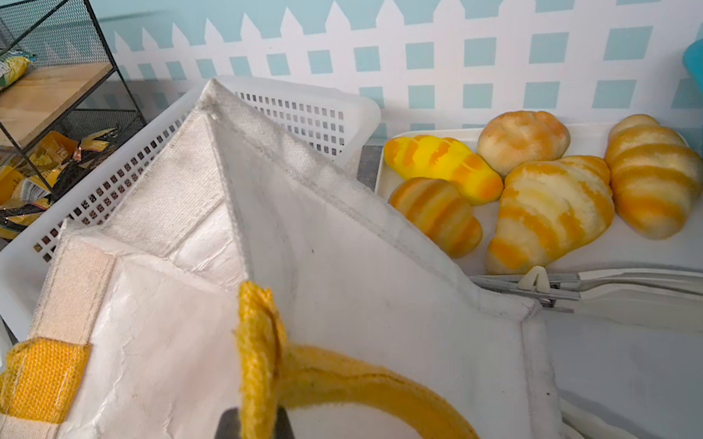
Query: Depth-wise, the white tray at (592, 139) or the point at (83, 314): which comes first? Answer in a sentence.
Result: Depth-wise, of the white tray at (592, 139) and the point at (83, 314), the nearer is the point at (83, 314).
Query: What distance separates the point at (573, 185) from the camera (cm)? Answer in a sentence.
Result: The point at (573, 185) has a depth from the camera of 39.6 cm.
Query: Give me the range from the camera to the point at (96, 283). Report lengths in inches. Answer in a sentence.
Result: The point at (96, 283) lies at roughly 8.6 in from the camera.
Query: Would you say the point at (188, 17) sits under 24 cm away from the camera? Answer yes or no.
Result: no
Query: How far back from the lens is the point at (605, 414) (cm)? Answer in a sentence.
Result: Measured from the camera, the point at (605, 414) is 32.6 cm away.
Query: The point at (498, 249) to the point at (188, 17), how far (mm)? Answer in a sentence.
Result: The point at (498, 249) and the point at (188, 17) sit about 463 mm from each other.
